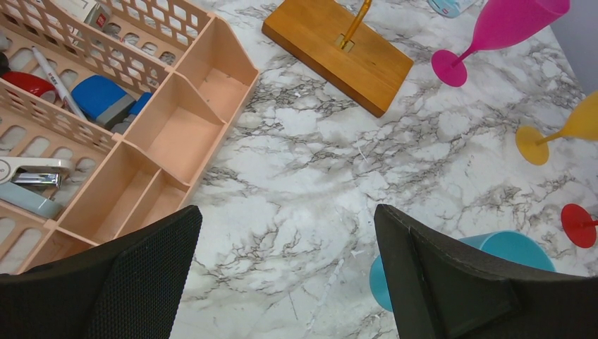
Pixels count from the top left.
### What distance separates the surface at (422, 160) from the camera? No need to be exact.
about 0.45 metres

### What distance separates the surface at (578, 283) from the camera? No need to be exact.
about 0.04 metres

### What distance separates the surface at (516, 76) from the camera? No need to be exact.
about 0.58 metres

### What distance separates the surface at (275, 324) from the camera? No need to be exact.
about 0.32 metres

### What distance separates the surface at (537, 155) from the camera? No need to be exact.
about 0.53 metres

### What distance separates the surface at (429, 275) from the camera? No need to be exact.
about 0.09 metres

